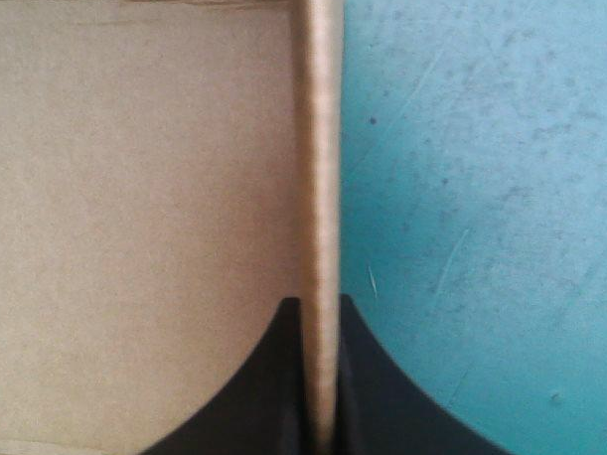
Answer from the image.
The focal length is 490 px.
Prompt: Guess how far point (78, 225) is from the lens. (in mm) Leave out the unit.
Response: 171

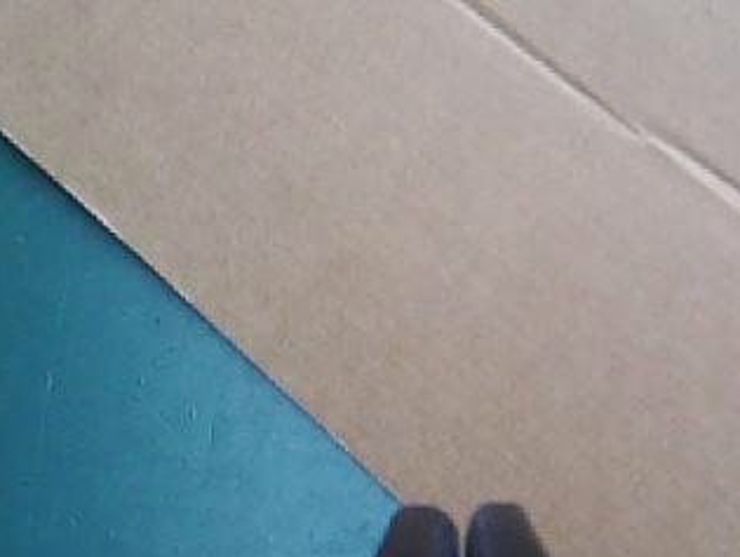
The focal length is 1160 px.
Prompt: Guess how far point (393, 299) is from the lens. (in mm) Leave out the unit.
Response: 262

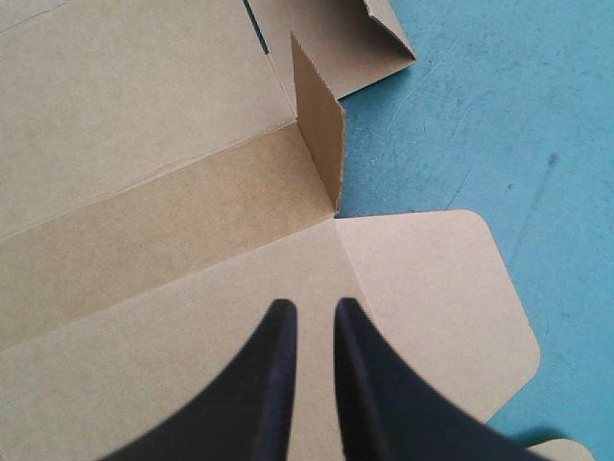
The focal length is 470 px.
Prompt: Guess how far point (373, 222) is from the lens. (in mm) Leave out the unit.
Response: 356

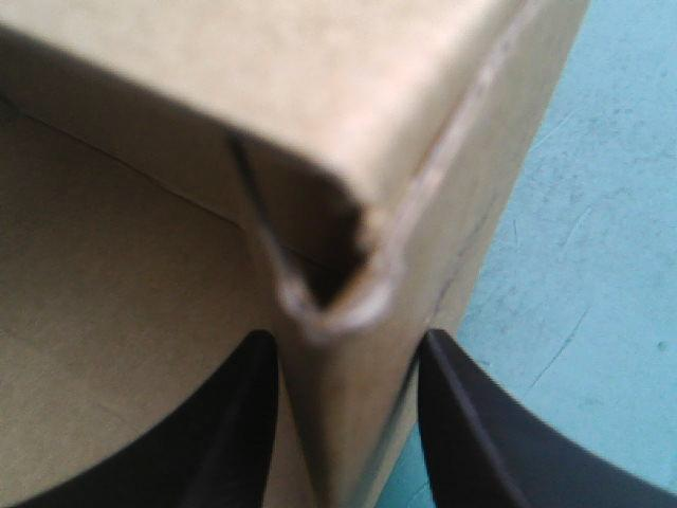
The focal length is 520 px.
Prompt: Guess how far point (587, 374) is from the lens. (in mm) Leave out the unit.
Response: 221

